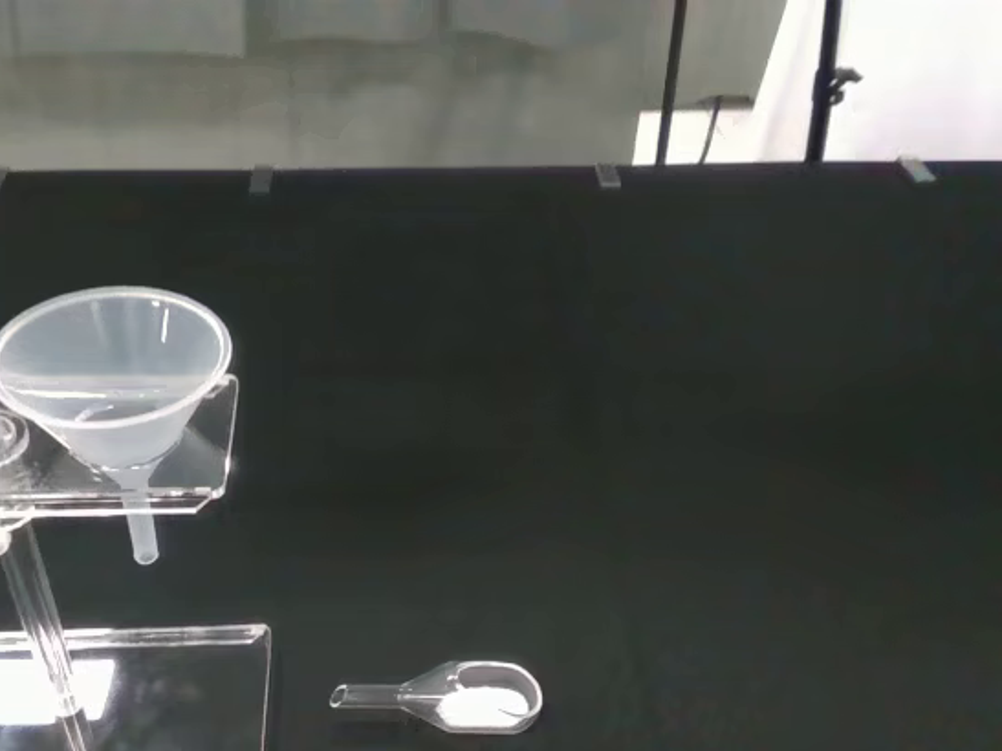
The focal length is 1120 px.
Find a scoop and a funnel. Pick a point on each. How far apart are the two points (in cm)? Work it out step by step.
Scoop: pixel (479, 696), depth ≈ 56.9 cm
Funnel: pixel (108, 367), depth ≈ 46.4 cm
Gap in the image plane ≈ 22.6 cm
Depth gap = 56.9 - 46.4 = 10.5 cm
Total distance = √(gap in the image plane² + depth gap²) = √(22.6² + 10.5²) = 24.9 cm
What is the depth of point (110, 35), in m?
1.225
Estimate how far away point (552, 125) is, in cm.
133.7
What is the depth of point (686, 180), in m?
1.003
